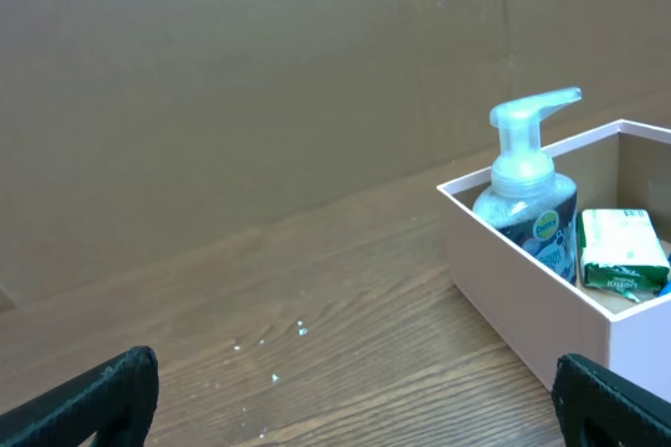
How far forward, along the gripper's axis, is the bottle from the tips of the jaws in meters?
0.193 m
How far does the hand need to go straight ahead to be even with the green packet in meters?
0.199 m
Should the TCP slide left or right to align with the green packet?
right
How far sideways must you move the gripper to be aligned with the bottle in meters?
0.118 m right
